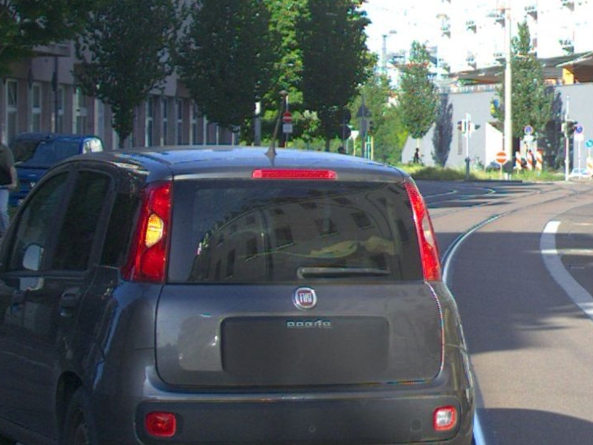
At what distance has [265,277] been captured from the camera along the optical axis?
10.8 meters

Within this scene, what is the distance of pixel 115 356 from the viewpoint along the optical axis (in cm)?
1089

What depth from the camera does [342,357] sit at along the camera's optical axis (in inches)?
421

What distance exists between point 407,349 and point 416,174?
0.76m

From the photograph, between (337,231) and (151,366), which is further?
(337,231)

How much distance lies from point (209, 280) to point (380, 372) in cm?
77

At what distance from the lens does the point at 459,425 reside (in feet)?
34.4

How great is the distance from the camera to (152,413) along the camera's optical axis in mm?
10637

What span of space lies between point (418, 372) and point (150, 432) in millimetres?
1081

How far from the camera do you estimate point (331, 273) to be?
11.0m

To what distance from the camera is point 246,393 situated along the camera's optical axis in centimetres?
1064

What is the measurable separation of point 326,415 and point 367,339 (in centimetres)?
37

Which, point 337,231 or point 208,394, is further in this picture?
point 337,231

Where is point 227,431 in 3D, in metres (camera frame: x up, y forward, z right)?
(-0.78, 10.56, -0.26)

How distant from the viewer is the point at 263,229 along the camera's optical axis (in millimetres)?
10795

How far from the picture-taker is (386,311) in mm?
10809

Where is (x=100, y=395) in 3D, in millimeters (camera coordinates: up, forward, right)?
(-683, 11199, -778)

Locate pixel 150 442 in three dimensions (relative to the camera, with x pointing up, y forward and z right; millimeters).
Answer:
(-824, 10617, -550)

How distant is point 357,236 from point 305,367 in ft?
3.18

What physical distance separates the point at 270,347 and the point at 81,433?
102cm
